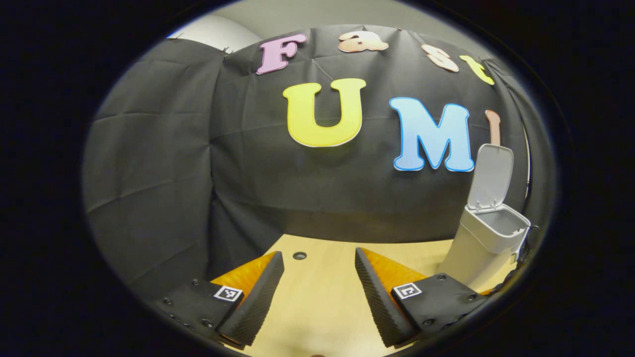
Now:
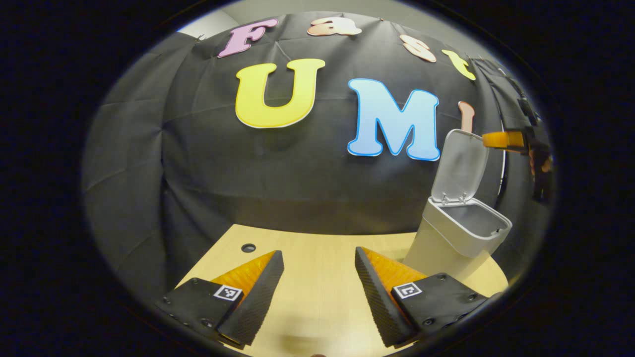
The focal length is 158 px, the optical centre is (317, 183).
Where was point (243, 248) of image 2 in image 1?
[294, 256]
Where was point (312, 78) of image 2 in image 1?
[357, 99]
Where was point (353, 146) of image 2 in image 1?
[399, 162]
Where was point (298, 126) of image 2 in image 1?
[347, 144]
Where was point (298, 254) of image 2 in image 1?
[345, 262]
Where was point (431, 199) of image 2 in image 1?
[467, 207]
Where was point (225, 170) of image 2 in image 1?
[279, 184]
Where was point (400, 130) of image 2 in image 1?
[438, 145]
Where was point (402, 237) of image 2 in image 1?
[441, 244]
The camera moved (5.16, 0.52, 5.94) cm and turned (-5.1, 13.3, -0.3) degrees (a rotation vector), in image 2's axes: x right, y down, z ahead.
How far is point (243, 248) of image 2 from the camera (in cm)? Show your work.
Same point in image 1: (294, 256)
Lens distortion: too large to triangulate
Depth by eye ≈ 50.7 cm
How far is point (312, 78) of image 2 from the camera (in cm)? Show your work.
Same point in image 1: (357, 99)
Lens distortion: too large to triangulate
Depth by eye ≈ 44.8 cm
